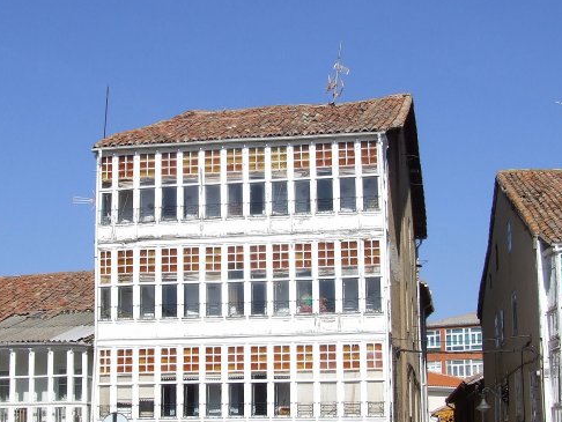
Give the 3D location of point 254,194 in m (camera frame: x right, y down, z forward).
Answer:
(-0.84, -0.52, 41.81)

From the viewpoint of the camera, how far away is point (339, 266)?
40.7m

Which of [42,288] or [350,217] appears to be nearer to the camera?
[350,217]

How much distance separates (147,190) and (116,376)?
20.2 ft

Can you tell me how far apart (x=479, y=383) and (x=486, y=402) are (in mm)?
8024

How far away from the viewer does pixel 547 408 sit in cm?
4095

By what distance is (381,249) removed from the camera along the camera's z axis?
40632 mm

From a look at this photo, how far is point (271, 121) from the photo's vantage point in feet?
144

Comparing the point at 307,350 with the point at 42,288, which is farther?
the point at 42,288

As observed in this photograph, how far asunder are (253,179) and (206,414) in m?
7.62

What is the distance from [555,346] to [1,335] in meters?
18.3

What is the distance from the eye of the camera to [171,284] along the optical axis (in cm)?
4166

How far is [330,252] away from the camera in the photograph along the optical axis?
40868 millimetres

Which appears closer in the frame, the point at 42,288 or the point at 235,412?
the point at 235,412

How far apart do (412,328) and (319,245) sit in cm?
1169

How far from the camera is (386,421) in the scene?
3971 centimetres

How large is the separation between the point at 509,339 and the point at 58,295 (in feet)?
56.5

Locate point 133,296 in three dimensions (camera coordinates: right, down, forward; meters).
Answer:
(-4.76, 2.77, 41.93)

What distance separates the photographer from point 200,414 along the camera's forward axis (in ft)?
134

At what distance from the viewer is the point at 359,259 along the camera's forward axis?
4064 cm

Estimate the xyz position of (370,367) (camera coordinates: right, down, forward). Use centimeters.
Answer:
(274, 478, 3995)
